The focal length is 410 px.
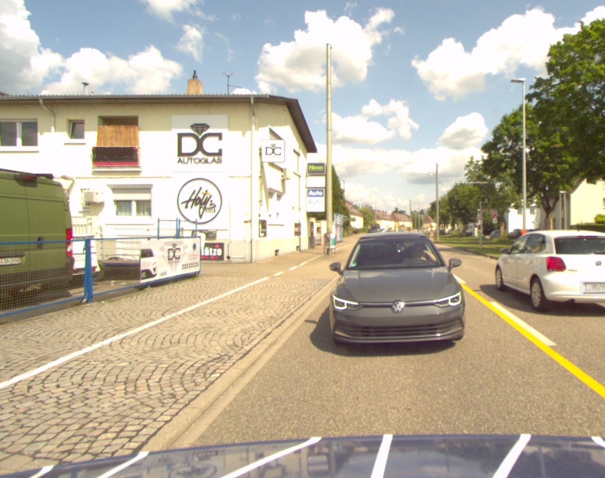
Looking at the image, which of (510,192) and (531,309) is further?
(510,192)

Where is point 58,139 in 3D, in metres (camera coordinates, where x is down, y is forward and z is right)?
(-4.38, 20.53, -10.28)

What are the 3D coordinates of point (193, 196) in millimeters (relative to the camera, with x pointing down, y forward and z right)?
(-1860, 19207, -4448)

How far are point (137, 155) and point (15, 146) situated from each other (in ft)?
18.7

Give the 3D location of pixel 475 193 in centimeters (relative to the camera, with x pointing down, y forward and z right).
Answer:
(-783, 6519, 2980)

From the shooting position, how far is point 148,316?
8.40 meters

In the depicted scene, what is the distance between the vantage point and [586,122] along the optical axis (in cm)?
1934

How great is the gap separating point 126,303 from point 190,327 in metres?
3.04

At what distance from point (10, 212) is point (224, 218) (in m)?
10.5

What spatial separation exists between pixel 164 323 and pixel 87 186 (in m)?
14.7

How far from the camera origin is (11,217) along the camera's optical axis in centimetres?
868

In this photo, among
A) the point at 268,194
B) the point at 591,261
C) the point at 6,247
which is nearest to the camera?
the point at 591,261

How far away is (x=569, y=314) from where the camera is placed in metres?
5.10

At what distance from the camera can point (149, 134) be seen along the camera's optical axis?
19640 mm

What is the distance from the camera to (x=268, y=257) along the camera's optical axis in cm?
1991

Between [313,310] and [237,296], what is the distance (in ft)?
7.60

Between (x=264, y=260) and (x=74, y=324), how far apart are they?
1160 cm

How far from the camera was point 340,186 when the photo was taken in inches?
2881

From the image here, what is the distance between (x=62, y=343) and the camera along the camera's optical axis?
666 centimetres

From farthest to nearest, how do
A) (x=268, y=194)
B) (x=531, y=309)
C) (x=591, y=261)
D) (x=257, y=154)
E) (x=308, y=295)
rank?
1. (x=268, y=194)
2. (x=257, y=154)
3. (x=308, y=295)
4. (x=531, y=309)
5. (x=591, y=261)

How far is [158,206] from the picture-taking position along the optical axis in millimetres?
19701

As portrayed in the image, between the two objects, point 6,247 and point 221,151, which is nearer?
point 6,247

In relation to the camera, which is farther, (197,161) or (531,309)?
(197,161)
